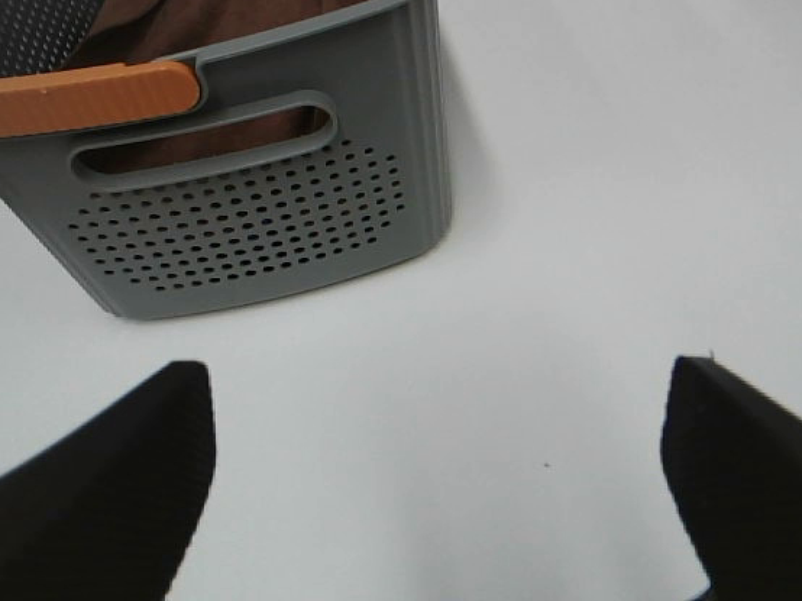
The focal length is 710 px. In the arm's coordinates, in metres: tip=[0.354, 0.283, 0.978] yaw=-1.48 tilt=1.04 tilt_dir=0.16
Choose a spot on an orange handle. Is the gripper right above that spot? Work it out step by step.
Orange handle: at (87, 96)
Spot straight below the gripper: below the image
Gap right in the image ≈ -0.145 m
Gap up in the image ≈ 0.167 m
Image right, in the arm's axes = (cos(yaw), sin(yaw)) = (cos(-1.48), sin(-1.48)) = (0.091, -0.996)
Image up, in the arm's axes = (-sin(yaw), cos(yaw)) = (0.996, 0.091)
Move = gap right * image right + gap up * image up = -0.145 * (0.091, -0.996) + 0.167 * (0.996, 0.091) = (0.153, 0.160) m
Target = tip + move = (0.354, 0.283) + (0.153, 0.160) = (0.507, 0.443) m
Distance to move = sqrt(0.153^2 + 0.160^2) = 0.221 m
Lined up (within 0.02 m)? 0.221 >= 0.02, so no
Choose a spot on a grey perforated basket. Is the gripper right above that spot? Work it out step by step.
Grey perforated basket: at (252, 217)
Spot straight below the gripper: below the image
Gap right in the image ≈ -0.112 m
Gap up in the image ≈ 0.184 m
Image right, in the arm's axes = (cos(yaw), sin(yaw)) = (cos(-1.48), sin(-1.48)) = (0.091, -0.996)
Image up, in the arm's axes = (-sin(yaw), cos(yaw)) = (0.996, 0.091)
Move = gap right * image right + gap up * image up = -0.112 * (0.091, -0.996) + 0.184 * (0.996, 0.091) = (0.173, 0.128) m
Target = tip + move = (0.354, 0.283) + (0.173, 0.128) = (0.527, 0.411) m
Distance to move = sqrt(0.173^2 + 0.128^2) = 0.215 m
Lined up (within 0.02 m)? 0.215 >= 0.02, so no
